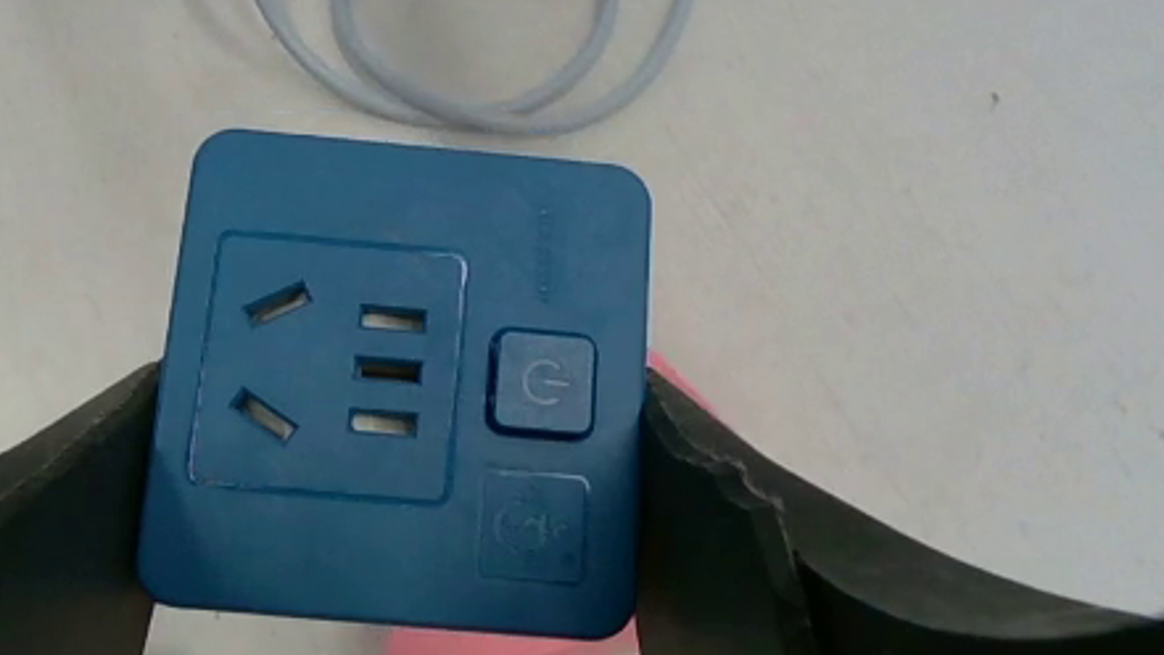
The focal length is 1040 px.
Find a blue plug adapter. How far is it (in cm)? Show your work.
Location: (399, 405)
Edge pixels: (164, 364), (640, 407)
Apparent size = √((640 - 164)² + (407 - 364)²) = 478 px
Physical size ≈ 5.7 cm
Depth = focal length · physical size / apparent size = 1040 · 5.7 / 478 = 12.4 cm
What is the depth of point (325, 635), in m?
0.336
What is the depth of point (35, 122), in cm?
42.4
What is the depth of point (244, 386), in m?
0.122
